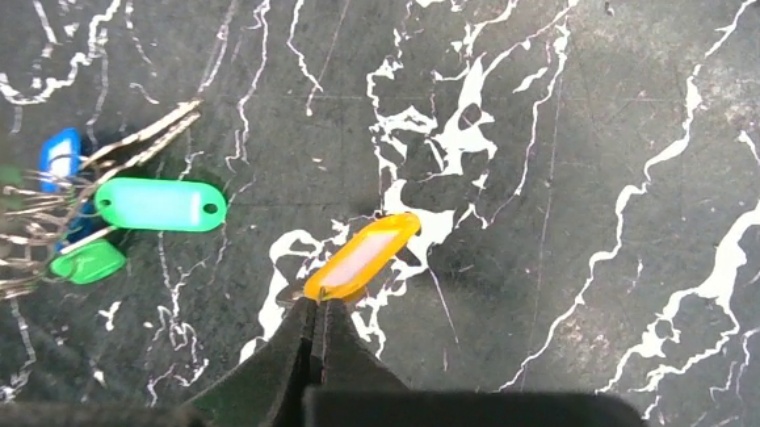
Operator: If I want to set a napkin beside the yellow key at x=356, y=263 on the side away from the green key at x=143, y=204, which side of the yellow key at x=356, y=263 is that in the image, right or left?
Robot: right
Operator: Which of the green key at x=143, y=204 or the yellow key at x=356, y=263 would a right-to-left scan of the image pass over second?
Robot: the green key
